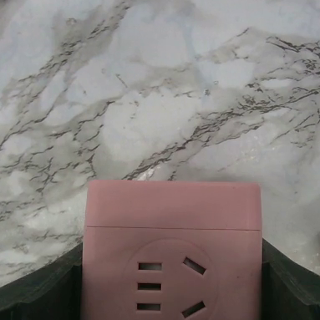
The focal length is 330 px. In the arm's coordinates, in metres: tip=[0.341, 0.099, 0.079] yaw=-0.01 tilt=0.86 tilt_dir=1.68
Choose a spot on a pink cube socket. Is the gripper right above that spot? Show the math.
Pink cube socket: at (173, 275)
Going straight down, the gripper lands at: (175, 244)
Gap right in the image ≈ 0.008 m
Gap up in the image ≈ -0.002 m
Image right, in the arm's axes = (cos(yaw), sin(yaw)) = (cos(-0.01), sin(-0.01)) = (1.000, -0.010)
Image up, in the arm's axes = (-sin(yaw), cos(yaw)) = (0.010, 1.000)
Move = gap right × image right + gap up × image up = 0.008 × (1.000, -0.010) + (-0.002) × (0.010, 1.000) = (0.008, -0.002) m
Target = tip + move = (0.341, 0.099) + (0.008, -0.002) = (0.349, 0.097) m
Distance to move = √(0.008² + (-0.002)²) = 0.008 m
Lined up (within 0.02 m)? 0.008 < 0.02, so yes
